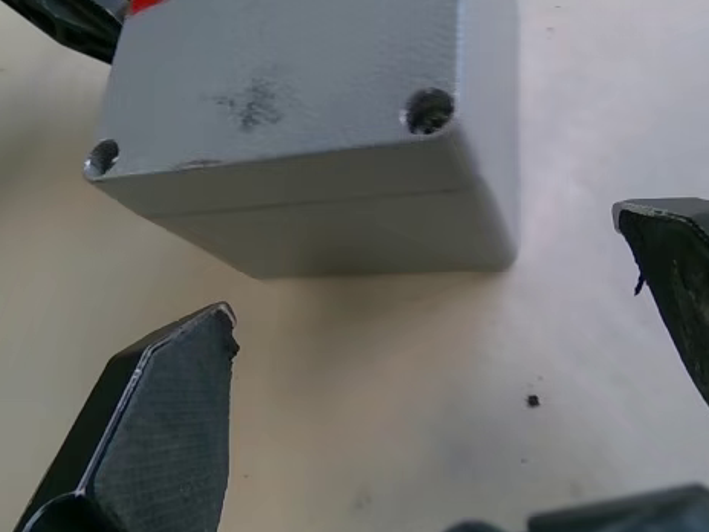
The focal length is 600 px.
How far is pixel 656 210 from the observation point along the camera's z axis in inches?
3.51

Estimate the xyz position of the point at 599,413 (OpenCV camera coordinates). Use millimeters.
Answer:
(50, 30, 120)

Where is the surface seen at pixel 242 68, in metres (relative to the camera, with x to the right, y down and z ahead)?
(-0.020, -0.036, 0.108)

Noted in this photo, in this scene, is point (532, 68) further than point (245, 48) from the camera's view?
Yes

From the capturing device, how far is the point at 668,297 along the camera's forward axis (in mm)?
89

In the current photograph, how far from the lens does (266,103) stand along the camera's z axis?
0.103 meters

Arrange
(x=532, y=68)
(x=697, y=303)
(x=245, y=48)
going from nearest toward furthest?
(x=697, y=303) < (x=245, y=48) < (x=532, y=68)

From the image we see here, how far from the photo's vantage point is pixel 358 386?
0.138 metres

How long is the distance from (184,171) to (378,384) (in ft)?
0.211

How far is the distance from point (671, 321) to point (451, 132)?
0.146ft

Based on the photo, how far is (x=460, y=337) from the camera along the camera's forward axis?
0.444 ft

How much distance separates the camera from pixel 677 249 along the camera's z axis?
82 millimetres

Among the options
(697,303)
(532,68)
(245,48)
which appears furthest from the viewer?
(532,68)

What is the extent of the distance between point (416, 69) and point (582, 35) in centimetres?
8.1

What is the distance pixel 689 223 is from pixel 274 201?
70mm

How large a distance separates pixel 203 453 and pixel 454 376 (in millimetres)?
62

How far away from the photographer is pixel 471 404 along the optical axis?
0.129 meters

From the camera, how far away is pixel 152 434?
7.8 centimetres

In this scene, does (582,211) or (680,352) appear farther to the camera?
(582,211)

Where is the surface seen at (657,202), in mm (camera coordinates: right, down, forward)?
(49, -10, 94)

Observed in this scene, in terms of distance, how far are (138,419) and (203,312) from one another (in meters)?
0.028

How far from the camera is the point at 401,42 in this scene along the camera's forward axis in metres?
0.097
